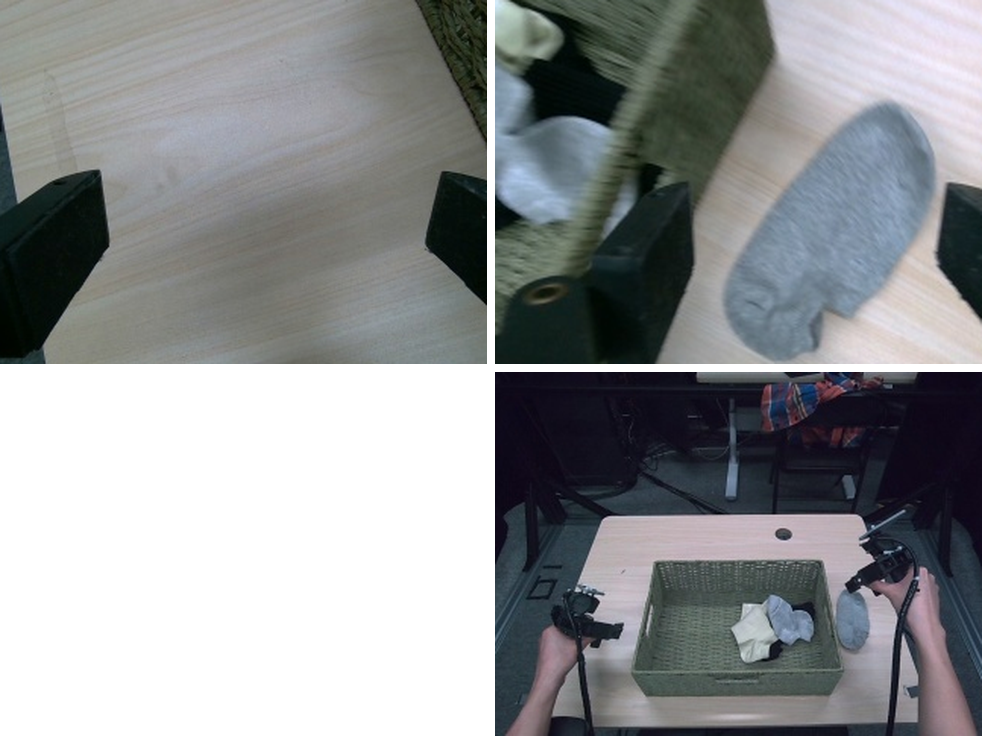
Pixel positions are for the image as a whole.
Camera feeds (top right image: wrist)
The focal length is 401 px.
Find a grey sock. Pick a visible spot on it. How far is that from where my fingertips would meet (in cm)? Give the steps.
Where the fingertips would meet: at (812, 208), depth ~ 11.2 cm
Grey sock: at (837, 228), depth ~ 23.5 cm
Ahead = object depth - fingertip depth = 23.5 - 11.2 = 12.3 cm
Right of the fingertips ~ 2.4 cm
Down from the fingertips ~ 1.9 cm
Distance = sqrt(ahead**2 + right**2 + down**2) = sqrt(12.3**2 + 2.4**2 + 1.9**2) = 12.7 cm
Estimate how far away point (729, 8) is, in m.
0.15
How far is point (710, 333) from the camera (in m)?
0.24
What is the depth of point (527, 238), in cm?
24.8
